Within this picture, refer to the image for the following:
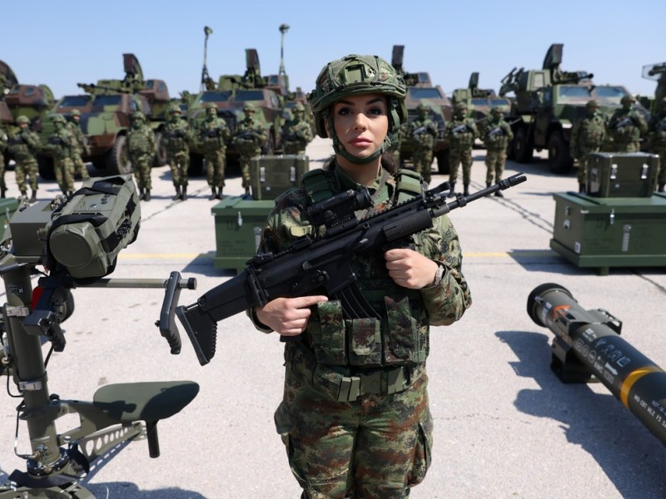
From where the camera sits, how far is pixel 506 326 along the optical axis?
4627mm

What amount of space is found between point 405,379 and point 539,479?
4.80ft

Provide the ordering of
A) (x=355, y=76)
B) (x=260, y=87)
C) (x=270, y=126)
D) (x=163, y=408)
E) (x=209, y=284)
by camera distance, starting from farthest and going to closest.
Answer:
(x=260, y=87) > (x=270, y=126) > (x=209, y=284) > (x=163, y=408) > (x=355, y=76)

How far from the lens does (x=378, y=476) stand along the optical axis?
1780 millimetres

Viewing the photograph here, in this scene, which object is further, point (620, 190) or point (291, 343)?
point (620, 190)

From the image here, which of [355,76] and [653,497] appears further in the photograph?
[653,497]

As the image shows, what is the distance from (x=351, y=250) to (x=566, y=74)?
1789cm

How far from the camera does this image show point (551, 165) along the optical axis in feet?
47.9

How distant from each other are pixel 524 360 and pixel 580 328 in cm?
57

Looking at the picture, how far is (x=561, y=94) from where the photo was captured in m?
13.9

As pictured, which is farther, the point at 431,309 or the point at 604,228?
the point at 604,228

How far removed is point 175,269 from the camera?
6219 millimetres

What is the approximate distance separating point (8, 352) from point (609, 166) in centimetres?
602

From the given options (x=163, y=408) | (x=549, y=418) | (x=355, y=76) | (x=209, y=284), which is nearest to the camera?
(x=355, y=76)

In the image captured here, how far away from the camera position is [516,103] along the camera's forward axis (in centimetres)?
1705

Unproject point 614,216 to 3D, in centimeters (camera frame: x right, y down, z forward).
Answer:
(306, -36, 583)

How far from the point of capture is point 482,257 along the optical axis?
6.76 m

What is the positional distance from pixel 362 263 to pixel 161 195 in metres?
10.9

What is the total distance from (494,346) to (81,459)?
3.07m

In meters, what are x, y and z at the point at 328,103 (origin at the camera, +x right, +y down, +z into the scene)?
(-0.01, -0.45, 1.62)

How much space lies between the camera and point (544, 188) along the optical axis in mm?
12157

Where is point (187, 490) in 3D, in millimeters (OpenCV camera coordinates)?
(-731, 1213, 2645)

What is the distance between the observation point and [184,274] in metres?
6.12
